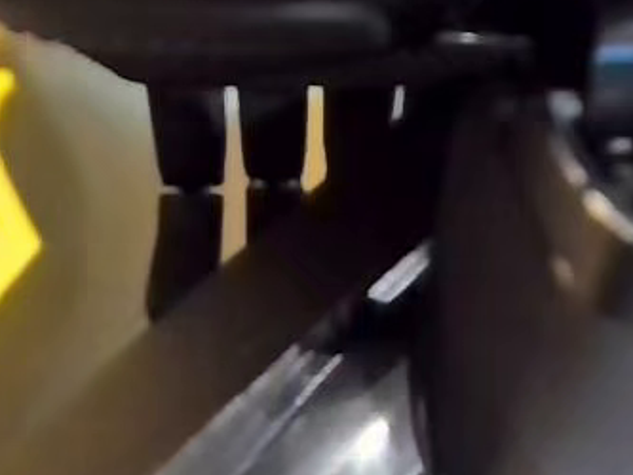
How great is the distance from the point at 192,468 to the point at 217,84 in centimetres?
4.2

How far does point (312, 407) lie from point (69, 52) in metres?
0.085

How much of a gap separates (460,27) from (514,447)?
0.037 metres

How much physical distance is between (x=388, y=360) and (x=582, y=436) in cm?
2.7

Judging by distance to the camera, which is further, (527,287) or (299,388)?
(299,388)

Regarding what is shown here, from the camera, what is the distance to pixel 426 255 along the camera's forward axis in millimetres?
67

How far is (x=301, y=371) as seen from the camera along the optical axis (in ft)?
0.218

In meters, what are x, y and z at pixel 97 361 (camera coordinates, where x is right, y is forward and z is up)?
(-0.039, 0.100, -0.022)

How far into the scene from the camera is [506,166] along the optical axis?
0.046 metres

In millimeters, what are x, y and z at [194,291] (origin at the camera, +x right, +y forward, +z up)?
(-17, 80, -8)

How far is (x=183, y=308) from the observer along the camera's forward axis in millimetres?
76

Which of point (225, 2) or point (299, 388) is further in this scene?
point (299, 388)

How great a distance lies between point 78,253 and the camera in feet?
0.354

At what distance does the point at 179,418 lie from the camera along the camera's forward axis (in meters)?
0.064

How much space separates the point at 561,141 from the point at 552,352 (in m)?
0.016

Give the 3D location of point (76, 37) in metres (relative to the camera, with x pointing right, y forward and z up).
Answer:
(-0.021, 0.049, 0.017)

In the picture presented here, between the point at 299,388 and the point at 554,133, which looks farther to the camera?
the point at 299,388

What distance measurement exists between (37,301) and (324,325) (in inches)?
2.67

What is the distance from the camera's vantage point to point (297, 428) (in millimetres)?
70

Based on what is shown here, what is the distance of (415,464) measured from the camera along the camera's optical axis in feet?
0.309

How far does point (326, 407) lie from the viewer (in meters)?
0.071
